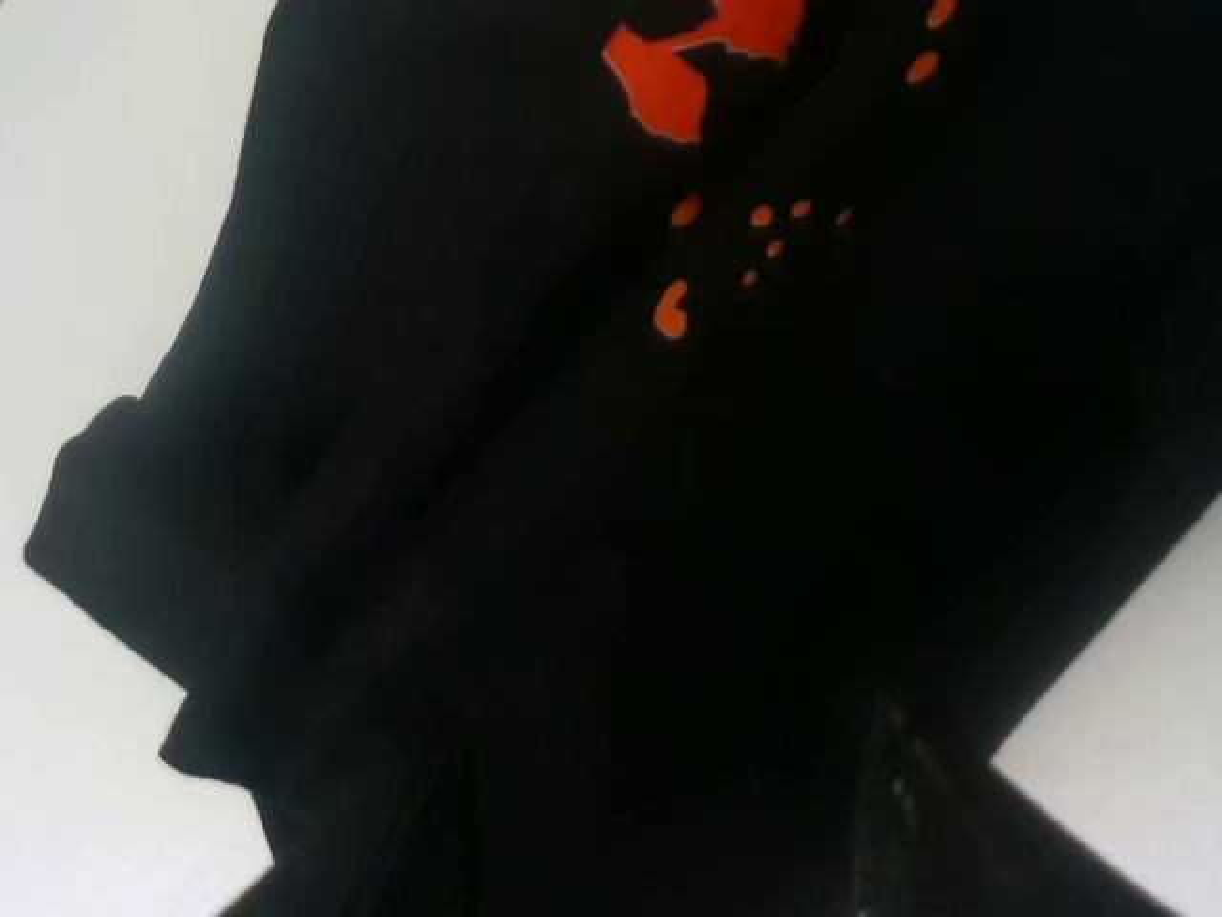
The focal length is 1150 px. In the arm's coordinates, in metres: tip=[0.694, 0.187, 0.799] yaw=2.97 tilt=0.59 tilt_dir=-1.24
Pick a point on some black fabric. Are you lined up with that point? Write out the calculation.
Black fabric: pixel (531, 593)
Spot straight below the gripper: (750, 702)
Offset right in the picture: about -0.034 m
Offset up in the picture: about 0.016 m
Picture right, in the arm's axes = (cos(yaw), sin(yaw)) = (cos(2.97), sin(2.97)) = (-0.985, 0.171)
Picture up, in the arm's axes = (-sin(yaw), cos(yaw)) = (-0.171, -0.985)
Move = offset right * picture right + offset up * picture up = -0.034 * (-0.985, 0.171) + 0.016 * (-0.171, -0.985) = (0.031, -0.022) m
New position = tip + move = (0.694, 0.187) + (0.031, -0.022) = (0.725, 0.165) m
Distance to move = sqrt(0.031^2 + (-0.022)^2) = 0.038 m
Lined up (within 0.02 m)? 0.038 >= 0.02, so no
